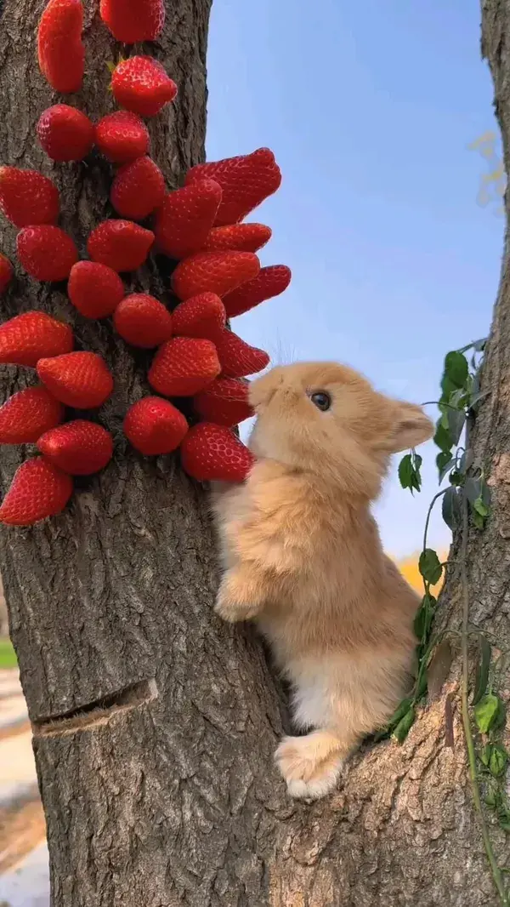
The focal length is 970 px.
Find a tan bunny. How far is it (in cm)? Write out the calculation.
Position in the image: (321, 559)
Endpoints: (314, 362), (329, 787)
Size in pixels = √((329 − 314)² + (787 − 362)²) = 425 px
Physical size ≈ 19.4 cm
Distance = focal length × physical size ÷ size in pixels = 970 × 19.4 ÷ 425 = 44.3 cm
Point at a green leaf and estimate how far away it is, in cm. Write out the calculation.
Position in the image: (482, 668)
Endpoints: (477, 704), (483, 634)
Size in pixels = √((483 − 477)² + (704 − 634)²) = 70 px
Physical size ≈ 2.7 cm
Distance = focal length × physical size ÷ size in pixels = 970 × 2.7 ÷ 70 = 37.4 cm
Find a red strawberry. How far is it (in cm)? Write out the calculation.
Position in the image: (240, 182)
Endpoints: (187, 184), (279, 169)
Size in pixels = √((279 − 187)² + (184 − 169)²) = 93 px
Physical size ≈ 4.3 cm
Distance = focal length × physical size ÷ size in pixels = 970 × 4.3 ÷ 93 = 44.8 cm
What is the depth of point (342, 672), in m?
0.439
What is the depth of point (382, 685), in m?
0.434
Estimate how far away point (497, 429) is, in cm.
40.6
